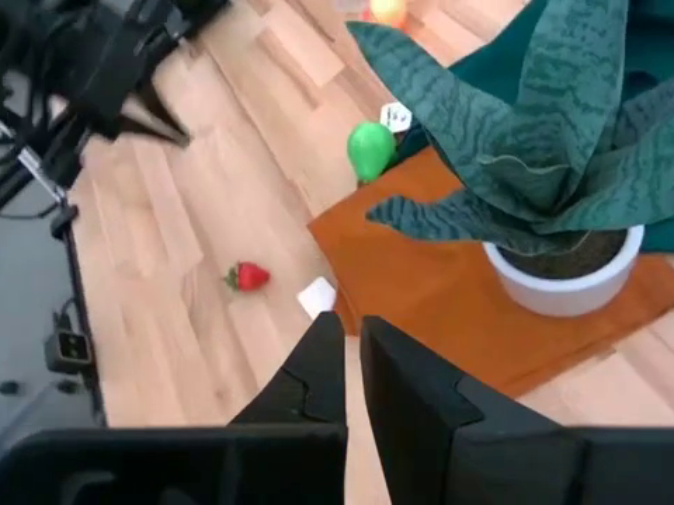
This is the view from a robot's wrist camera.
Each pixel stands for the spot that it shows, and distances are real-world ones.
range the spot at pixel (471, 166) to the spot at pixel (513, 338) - 177 mm.
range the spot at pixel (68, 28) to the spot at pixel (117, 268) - 358 mm.
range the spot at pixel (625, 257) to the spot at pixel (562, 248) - 47 mm.
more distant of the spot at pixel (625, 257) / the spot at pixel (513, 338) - The spot at pixel (513, 338).
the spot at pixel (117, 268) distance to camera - 602 mm.
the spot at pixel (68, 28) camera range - 316 mm.
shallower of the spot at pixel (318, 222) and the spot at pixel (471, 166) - The spot at pixel (471, 166).
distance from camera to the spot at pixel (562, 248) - 274 mm.
